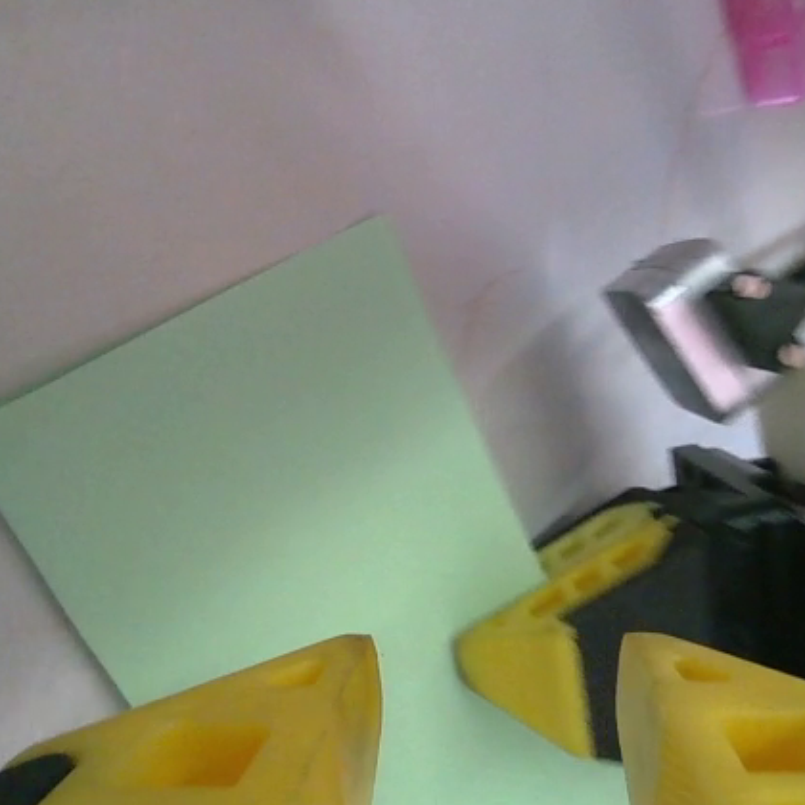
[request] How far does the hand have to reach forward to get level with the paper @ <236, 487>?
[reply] 6.1 centimeters
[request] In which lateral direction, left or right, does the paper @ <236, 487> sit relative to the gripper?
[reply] left
